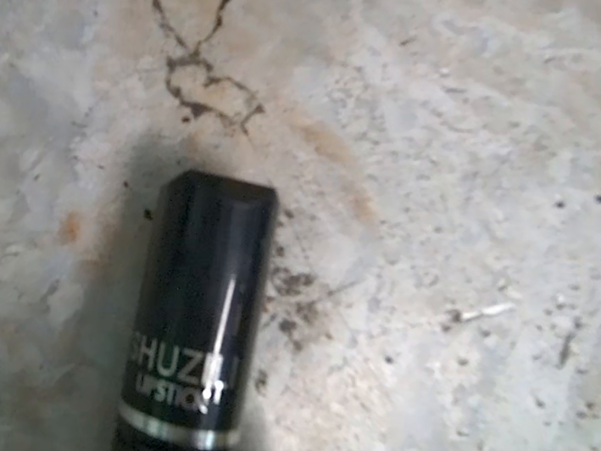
<question>I need to know which of point (313, 177) and point (120, 405) is farther from the camera.</question>
<answer>Point (313, 177)</answer>
<question>Estimate the camera's range to point (494, 267).</question>
<answer>Roughly 12.7 cm</answer>
<question>Tell which is farther away: point (569, 275) or point (239, 89).</question>
<answer>Point (569, 275)</answer>
<question>Tell me the distance from the camera to point (356, 236).</question>
<answer>Roughly 11.6 cm</answer>
<question>Depth reading at point (383, 287)?</question>
<answer>Roughly 11.8 cm</answer>
<question>what is distance between point (120, 405) and point (313, 177)</question>
<answer>Roughly 5.3 cm</answer>
<question>Point (383, 287) is how far from point (494, 267)?</question>
<answer>Roughly 2.3 cm</answer>
